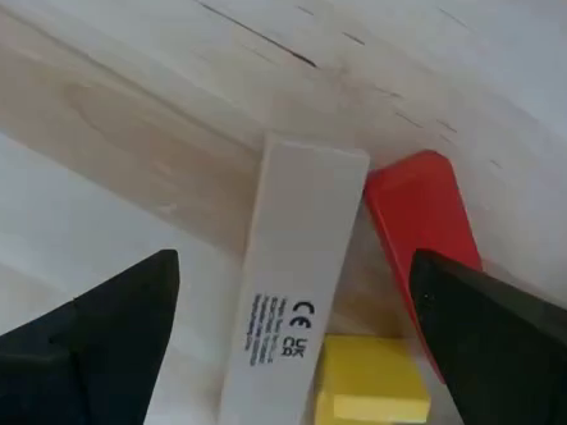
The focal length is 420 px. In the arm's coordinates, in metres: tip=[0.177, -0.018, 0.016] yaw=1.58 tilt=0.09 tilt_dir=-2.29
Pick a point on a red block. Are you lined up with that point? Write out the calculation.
Red block: pixel (423, 206)
Spot straight below the gripper: (295, 244)
Offset right in the image ≈ 0.037 m
Offset up in the image ≈ 0.012 m
Image right, in the arm's axes = (cos(yaw), sin(yaw)) = (cos(1.58), sin(1.58)) = (-0.009, 1.000)
Image up, in the arm's axes = (-sin(yaw), cos(yaw)) = (-1.000, -0.009)
Move = offset right × image right + offset up × image up = 0.037 × (-0.009, 1.000) + 0.012 × (-1.000, -0.009) = (-0.012, 0.037) m
New position = tip + move = (0.177, -0.018) + (-0.012, 0.037) = (0.165, 0.019) m
Distance to move = √((-0.012)² + 0.037²) = 0.039 m
Lined up (within 0.02 m)? 0.039 ≥ 0.02, so no
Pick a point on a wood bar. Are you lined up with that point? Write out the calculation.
Wood bar: pixel (293, 278)
Spot straight below the gripper: (295, 244)
Offset right in the image ≈ 0.000 m
Offset up in the image ≈ -0.012 m
Image right, in the arm's axes = (cos(yaw), sin(yaw)) = (cos(1.58), sin(1.58)) = (-0.009, 1.000)
Image up, in the arm's axes = (-sin(yaw), cos(yaw)) = (-1.000, -0.009)
Move = offset right × image right + offset up × image up = 0.000 × (-0.009, 1.000) + (-0.012) × (-1.000, -0.009) = (0.012, 0.000) m
New position = tip + move = (0.177, -0.018) + (0.012, 0.000) = (0.189, -0.018) m
Distance to move = √(0.012² + 0.000²) = 0.012 m
Lined up (within 0.02 m)? 0.012 < 0.02, so yes
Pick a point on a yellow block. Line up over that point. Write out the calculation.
Yellow block: pixel (373, 380)
Spot straight below the gripper: (295, 244)
Offset right in the image ≈ 0.027 m
Offset up in the image ≈ -0.047 m
Image right, in the arm's axes = (cos(yaw), sin(yaw)) = (cos(1.58), sin(1.58)) = (-0.009, 1.000)
Image up, in the arm's axes = (-sin(yaw), cos(yaw)) = (-1.000, -0.009)
Move = offset right × image right + offset up × image up = 0.027 × (-0.009, 1.000) + (-0.047) × (-1.000, -0.009) = (0.047, 0.027) m
New position = tip + move = (0.177, -0.018) + (0.047, 0.027) = (0.224, 0.009) m
Distance to move = √(0.047² + 0.027²) = 0.054 m
Lined up before the move (within 0.02 m)? 0.054 ≥ 0.02, so no
